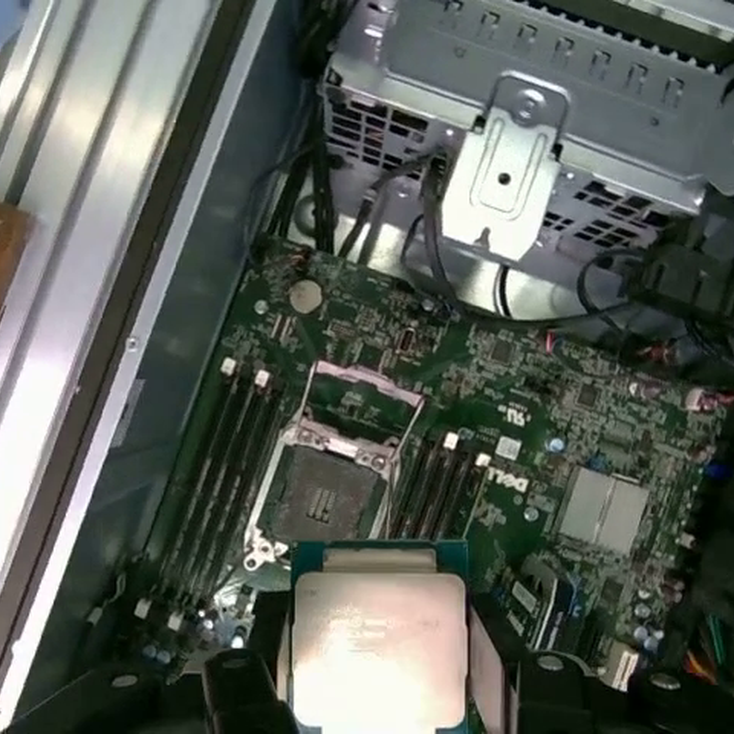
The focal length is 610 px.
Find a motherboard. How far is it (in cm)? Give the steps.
Pixel: (363, 409)
Edges: (191, 411), (675, 565)
Span in pixels = √((675 - 191)² + (565 - 411)²) = 508 px
Physical span ≈ 30.5 cm
Distance from the camera = focal length × physical span / span in pixels = 610 × 30.5 / 508 = 36.6 cm
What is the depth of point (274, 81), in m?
0.291
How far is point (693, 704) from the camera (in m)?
0.098
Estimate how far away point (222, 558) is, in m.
0.360
